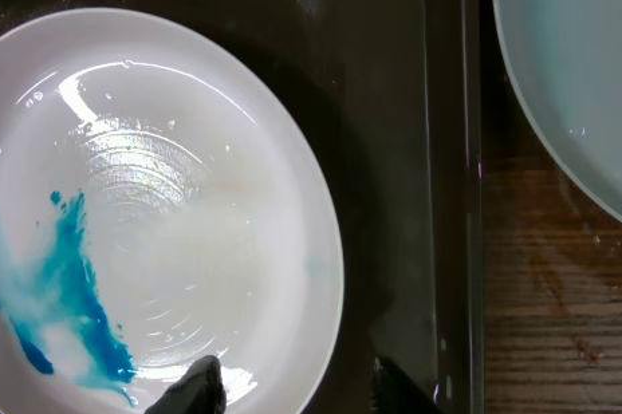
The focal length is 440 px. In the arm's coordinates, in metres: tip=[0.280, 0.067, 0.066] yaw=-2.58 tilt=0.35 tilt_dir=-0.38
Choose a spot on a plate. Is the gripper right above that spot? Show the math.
Plate: at (129, 247)
Going straight down, the gripper lands at: (333, 289)
Error right in the picture ≈ -0.089 m
Error up in the picture ≈ 0.007 m
Picture right, in the arm's axes = (cos(yaw), sin(yaw)) = (cos(-2.58), sin(-2.58)) = (-0.846, -0.533)
Picture up, in the arm's axes = (-sin(yaw), cos(yaw)) = (0.533, -0.846)
Move = error right × picture right + error up × picture up = -0.089 × (-0.846, -0.533) + 0.007 × (0.533, -0.846) = (0.079, 0.042) m
Target = tip + move = (0.280, 0.067) + (0.079, 0.042) = (0.359, 0.109) m
Distance to move = √(0.079² + 0.042²) = 0.089 m
Lined up (within 0.02 m)? 0.089 ≥ 0.02, so no
